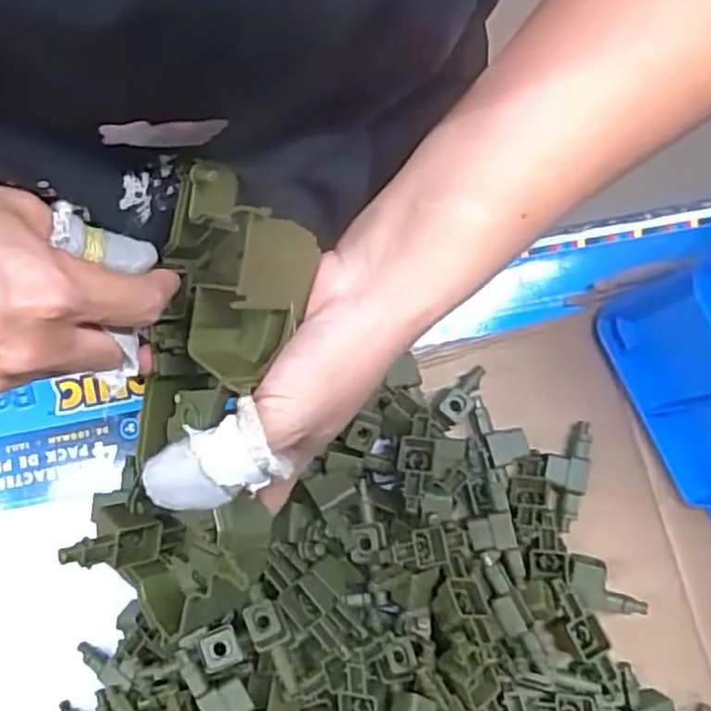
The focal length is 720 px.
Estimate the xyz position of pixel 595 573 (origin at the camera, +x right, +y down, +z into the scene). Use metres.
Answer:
(0.134, 0.129, 0.459)

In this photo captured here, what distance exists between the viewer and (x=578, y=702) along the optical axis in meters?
0.45

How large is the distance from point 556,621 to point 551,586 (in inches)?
0.94

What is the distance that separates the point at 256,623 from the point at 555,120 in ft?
0.89

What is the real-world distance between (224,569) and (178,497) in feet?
0.12

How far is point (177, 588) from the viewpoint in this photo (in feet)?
1.03

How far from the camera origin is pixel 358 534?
1.359 feet

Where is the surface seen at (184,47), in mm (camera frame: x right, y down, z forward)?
(-45, -79, 178)

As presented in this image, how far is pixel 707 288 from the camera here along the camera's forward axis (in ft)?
1.35

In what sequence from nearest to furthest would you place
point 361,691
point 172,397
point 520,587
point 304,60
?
1. point 304,60
2. point 172,397
3. point 361,691
4. point 520,587

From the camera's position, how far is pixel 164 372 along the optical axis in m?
0.29

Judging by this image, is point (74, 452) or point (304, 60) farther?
point (74, 452)

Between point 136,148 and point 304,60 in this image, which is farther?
point 136,148

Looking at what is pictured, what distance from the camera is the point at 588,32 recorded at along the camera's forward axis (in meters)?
0.26

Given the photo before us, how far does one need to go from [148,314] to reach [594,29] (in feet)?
0.57

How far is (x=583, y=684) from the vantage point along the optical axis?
1.465 ft

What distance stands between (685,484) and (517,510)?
0.11 meters

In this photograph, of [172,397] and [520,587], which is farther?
[520,587]

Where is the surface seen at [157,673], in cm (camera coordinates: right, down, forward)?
(-11.2, 17.7, 38.4)

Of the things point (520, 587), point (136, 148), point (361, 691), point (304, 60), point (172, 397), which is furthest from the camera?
point (520, 587)

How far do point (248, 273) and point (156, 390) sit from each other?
7.7 centimetres

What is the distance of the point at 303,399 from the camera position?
253 mm

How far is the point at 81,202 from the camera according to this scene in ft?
0.79
